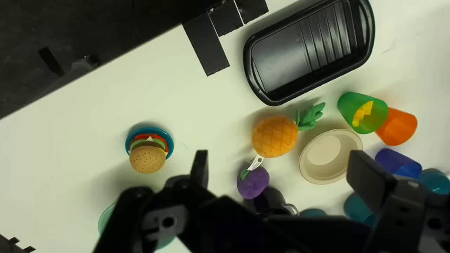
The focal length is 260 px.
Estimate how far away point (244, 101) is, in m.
0.554
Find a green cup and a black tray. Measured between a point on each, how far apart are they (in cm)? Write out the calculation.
Green cup: at (352, 100), depth ≈ 54.3 cm
Black tray: at (311, 47), depth ≈ 51.4 cm
Gap in the image plane ≈ 14.0 cm
Depth gap = 54.3 − 51.4 = 2.9 cm
Straight-line distance = √(gap in the image plane² + depth gap²) = √(14.0² + 2.9²) = 14.3 cm
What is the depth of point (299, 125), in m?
0.545
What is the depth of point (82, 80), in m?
0.481
